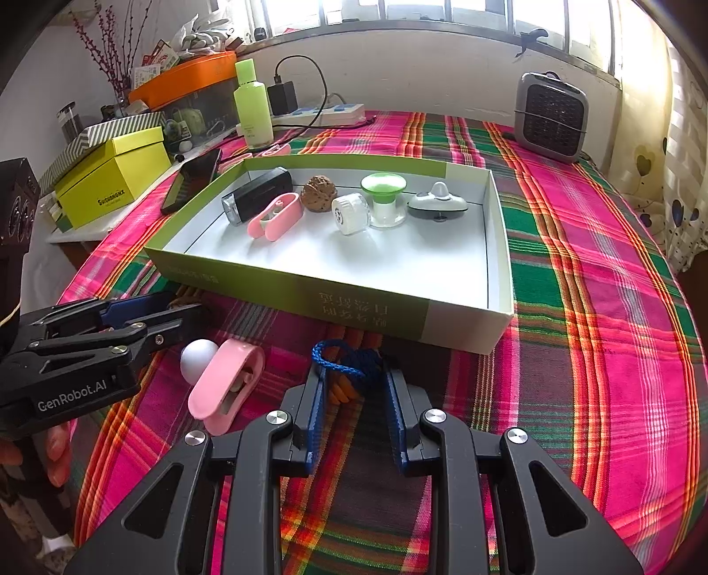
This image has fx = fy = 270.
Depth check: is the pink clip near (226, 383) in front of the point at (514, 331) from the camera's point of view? Yes
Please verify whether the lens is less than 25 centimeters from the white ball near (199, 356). Yes
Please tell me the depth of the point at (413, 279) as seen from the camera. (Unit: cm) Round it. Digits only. 16
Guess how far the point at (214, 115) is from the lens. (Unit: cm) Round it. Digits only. 48
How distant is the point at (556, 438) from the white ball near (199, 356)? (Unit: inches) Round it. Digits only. 7
